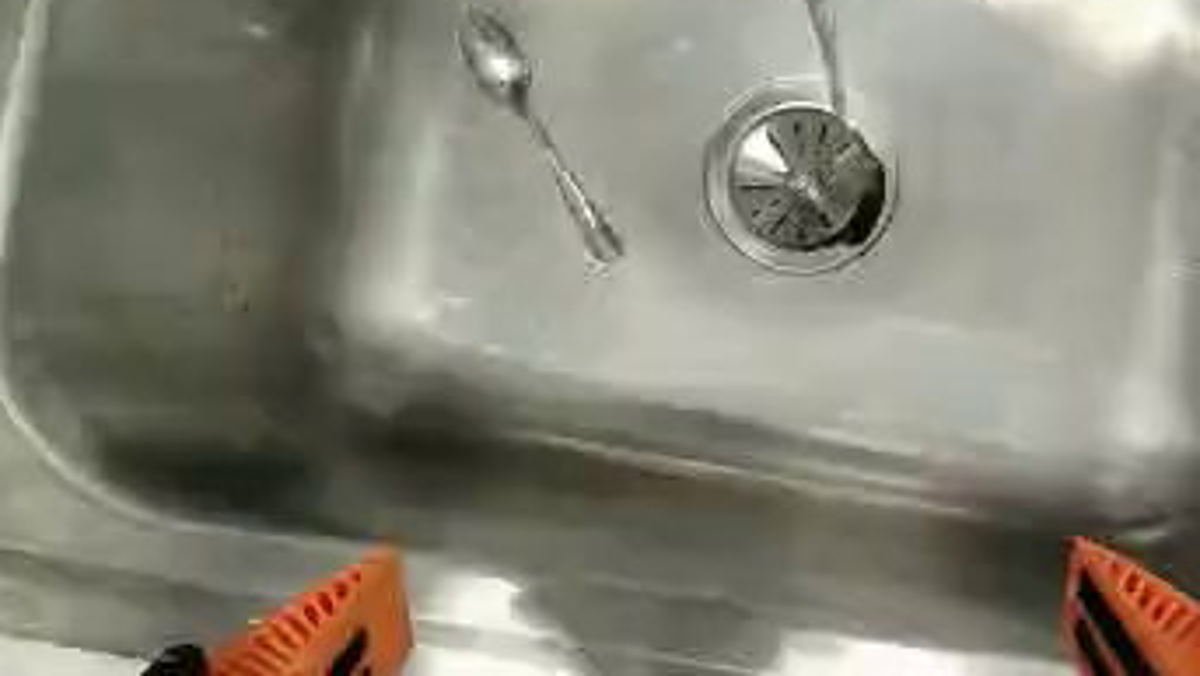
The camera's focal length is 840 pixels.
- If the drain were nudged away from the picture's centre line, which way would it travel, left or right?
= right
- Taking min over x of the image's centre point and the drain, which would be picked, the object or the centre?
= the centre
